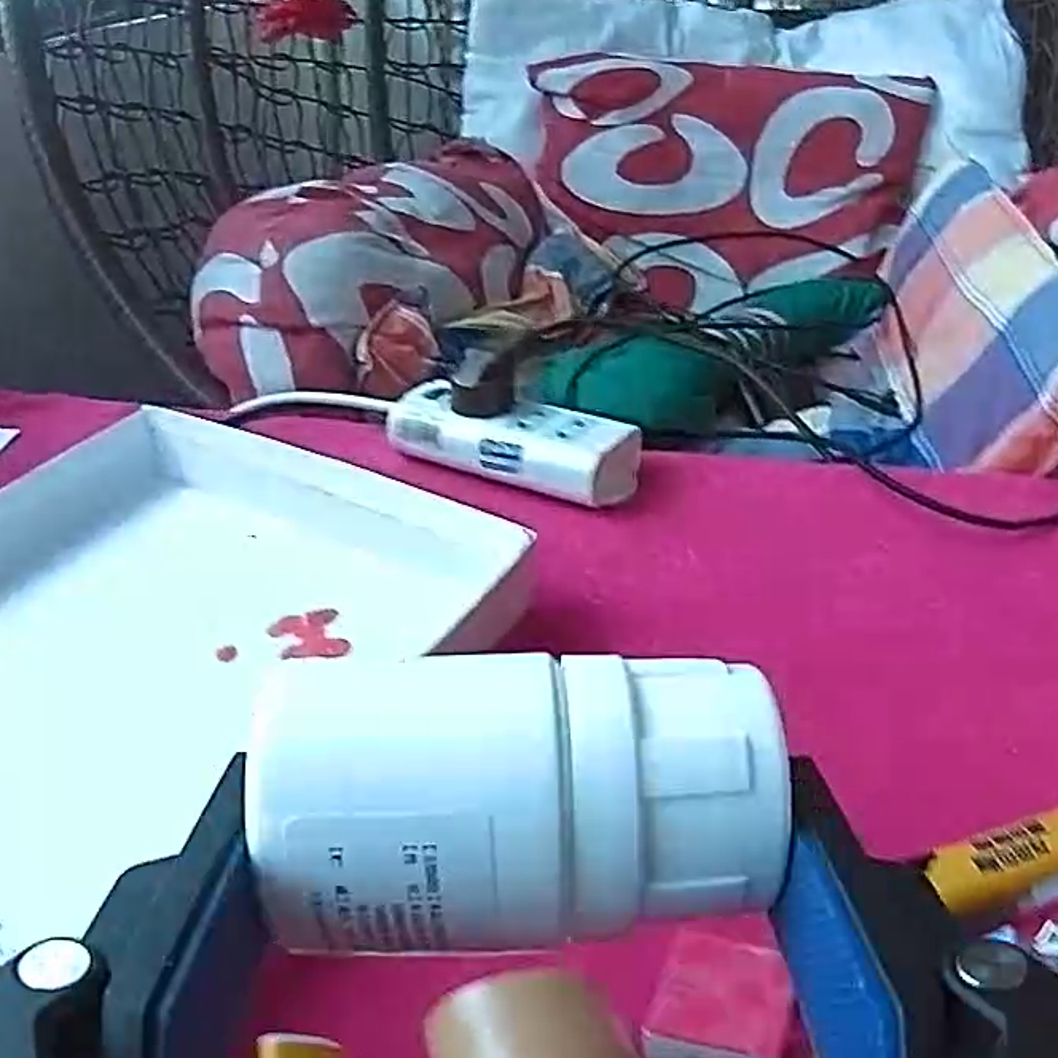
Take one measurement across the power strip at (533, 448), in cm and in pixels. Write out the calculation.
Real size ≈ 13.4 cm
Edge pixels: (389, 416), (638, 472)
Size in pixels = √((638 - 389)² + (472 - 416)²) = 255 px
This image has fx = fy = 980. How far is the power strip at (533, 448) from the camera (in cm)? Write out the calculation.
Depth = focal length · real size / size in pixels = 980 · 13.4 / 255 = 51.5 cm
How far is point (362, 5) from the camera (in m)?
0.87
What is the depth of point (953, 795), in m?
0.32
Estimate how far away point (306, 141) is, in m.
0.84
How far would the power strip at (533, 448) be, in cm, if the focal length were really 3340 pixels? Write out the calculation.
Depth = focal length · real size / size in pixels = 3340 · 13.4 / 255 = 175.5 cm
